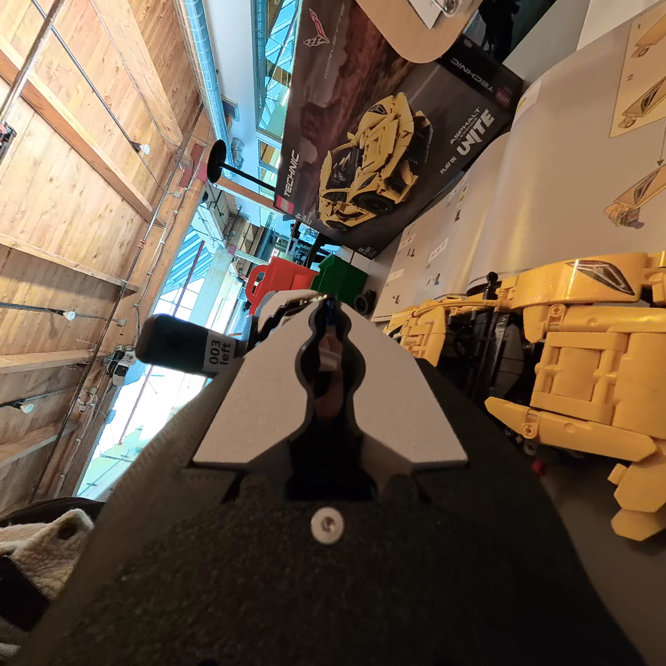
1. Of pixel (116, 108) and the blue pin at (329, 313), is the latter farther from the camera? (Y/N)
N
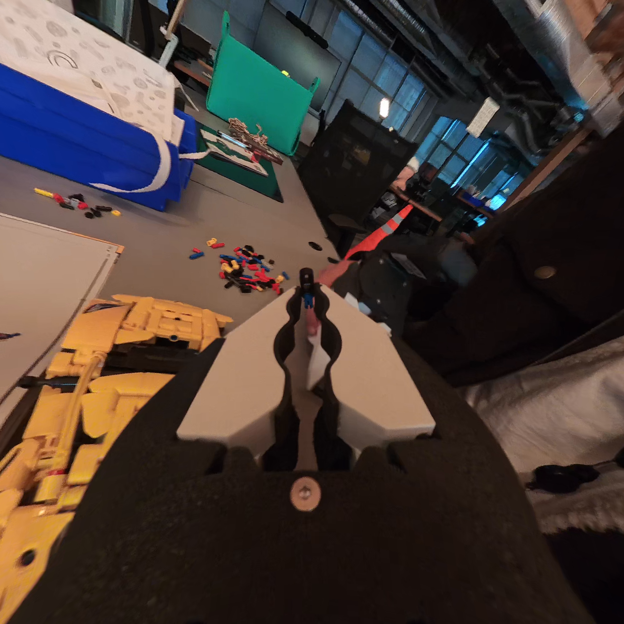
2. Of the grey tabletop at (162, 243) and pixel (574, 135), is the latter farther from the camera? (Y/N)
Y
